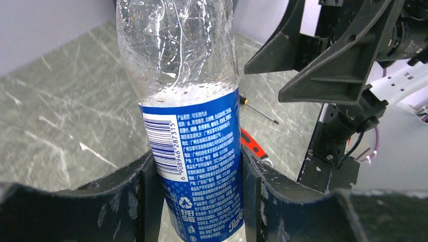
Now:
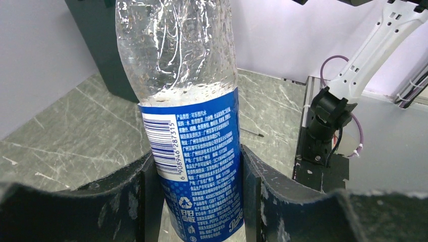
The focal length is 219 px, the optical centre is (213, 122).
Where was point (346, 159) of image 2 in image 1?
[357, 163]
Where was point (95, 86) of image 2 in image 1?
[109, 34]
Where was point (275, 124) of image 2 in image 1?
[292, 113]
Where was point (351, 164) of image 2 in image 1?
[361, 169]
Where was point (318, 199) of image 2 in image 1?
on the gripper
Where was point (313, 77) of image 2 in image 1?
hidden
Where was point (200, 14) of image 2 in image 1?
moved
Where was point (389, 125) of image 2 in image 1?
[406, 137]
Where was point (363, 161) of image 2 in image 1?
[373, 168]
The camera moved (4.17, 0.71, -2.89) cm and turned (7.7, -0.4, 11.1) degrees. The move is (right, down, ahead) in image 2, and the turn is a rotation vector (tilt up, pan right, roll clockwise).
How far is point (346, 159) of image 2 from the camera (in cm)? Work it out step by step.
Same point in image 1: (357, 163)
Lens distortion: small
With the camera's turn undone = (357, 163) rotated by (-7.7, 0.4, -11.1) degrees = (371, 164)
Disparity in x = 371 - 346 = 25 px
Pixels from centre = 371 - 213 = 158 px
Depth = (focal length × move right - pixels from centre × move ahead) / disparity = (219 × 4.17 - 158 × (-2.89)) / 25 = (913.23 - (-456.62)) / 25 = 1369.85 / 25 = 54.8 cm
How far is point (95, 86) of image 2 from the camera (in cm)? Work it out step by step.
Same point in image 1: (109, 34)
Lens distortion: small
With the camera's turn undone = (109, 34) rotated by (-7.7, 0.4, -11.1) degrees = (103, 87)
Disparity in x = 103 - 95 = 8 px, too small to triangulate
Estimated depth ≈ 70.5 cm
